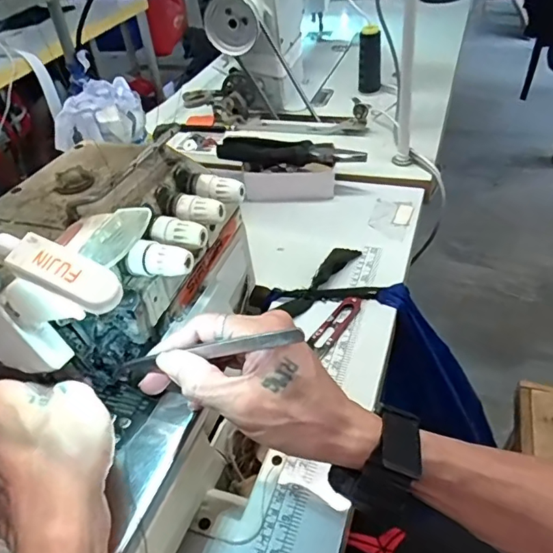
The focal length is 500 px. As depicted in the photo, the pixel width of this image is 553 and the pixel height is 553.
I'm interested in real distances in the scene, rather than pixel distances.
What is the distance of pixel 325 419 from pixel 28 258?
17.9 centimetres

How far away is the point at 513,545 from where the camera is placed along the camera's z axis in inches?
12.13

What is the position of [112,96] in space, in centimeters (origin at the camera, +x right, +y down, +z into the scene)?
(-22.2, -24.4, 68.0)

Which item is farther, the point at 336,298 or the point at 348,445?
the point at 336,298

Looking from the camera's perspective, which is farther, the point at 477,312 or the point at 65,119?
the point at 477,312

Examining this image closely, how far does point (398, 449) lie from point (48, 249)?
8.31 inches

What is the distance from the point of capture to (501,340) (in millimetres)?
1407

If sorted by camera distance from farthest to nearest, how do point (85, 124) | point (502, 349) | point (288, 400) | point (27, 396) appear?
point (502, 349)
point (85, 124)
point (288, 400)
point (27, 396)

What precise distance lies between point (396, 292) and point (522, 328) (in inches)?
42.31

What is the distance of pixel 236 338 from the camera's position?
29.7cm

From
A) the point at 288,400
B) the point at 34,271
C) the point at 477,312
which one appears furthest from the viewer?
the point at 477,312

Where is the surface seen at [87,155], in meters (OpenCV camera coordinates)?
(-0.146, -0.093, 0.389)

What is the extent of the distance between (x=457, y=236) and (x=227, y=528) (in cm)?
164.8

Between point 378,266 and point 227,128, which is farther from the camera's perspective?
point 227,128

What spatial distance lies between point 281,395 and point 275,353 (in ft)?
0.08

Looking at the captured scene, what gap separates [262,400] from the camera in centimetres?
28.8

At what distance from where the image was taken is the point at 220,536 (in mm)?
368

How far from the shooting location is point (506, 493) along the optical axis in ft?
1.00

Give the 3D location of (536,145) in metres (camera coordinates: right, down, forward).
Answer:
(1.232, -0.622, 2.393)

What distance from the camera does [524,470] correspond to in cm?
31.0

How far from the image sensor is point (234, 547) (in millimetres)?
362

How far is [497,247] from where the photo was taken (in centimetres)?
176.1
